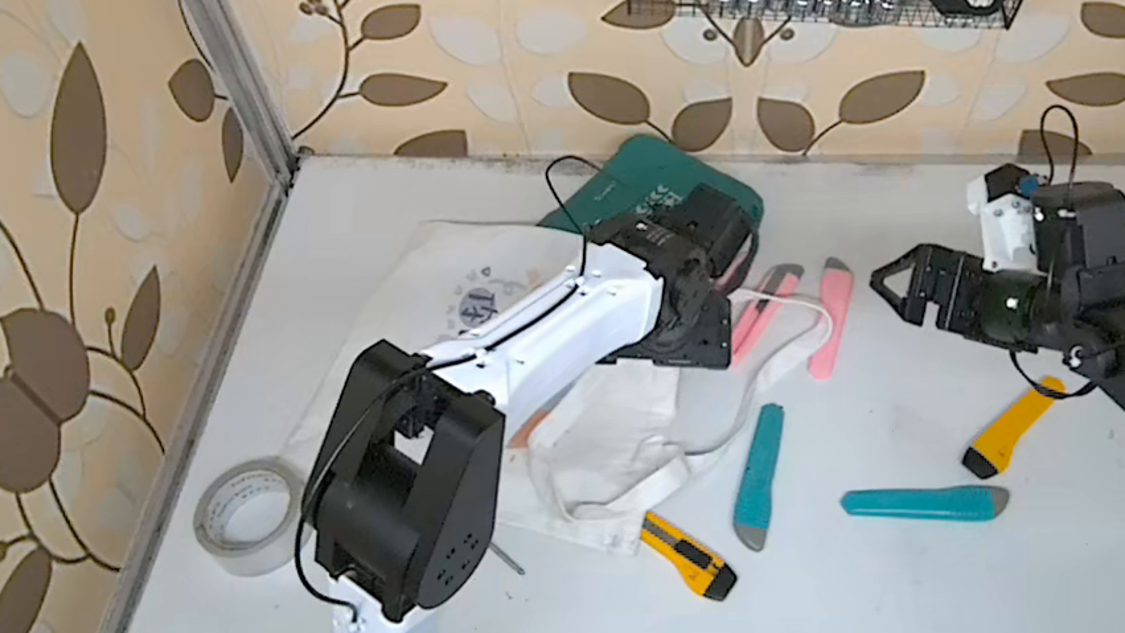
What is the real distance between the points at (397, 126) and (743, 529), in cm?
68.2
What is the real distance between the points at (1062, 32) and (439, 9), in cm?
70.8
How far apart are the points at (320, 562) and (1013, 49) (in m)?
0.93
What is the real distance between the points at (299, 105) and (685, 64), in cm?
48.6
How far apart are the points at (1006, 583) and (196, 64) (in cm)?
100.5
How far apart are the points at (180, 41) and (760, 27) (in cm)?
64.2
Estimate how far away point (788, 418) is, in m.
1.00
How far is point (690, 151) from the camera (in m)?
1.23
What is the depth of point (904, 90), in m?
1.19
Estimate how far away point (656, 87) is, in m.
1.18
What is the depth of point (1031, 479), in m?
0.95
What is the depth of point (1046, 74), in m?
1.17
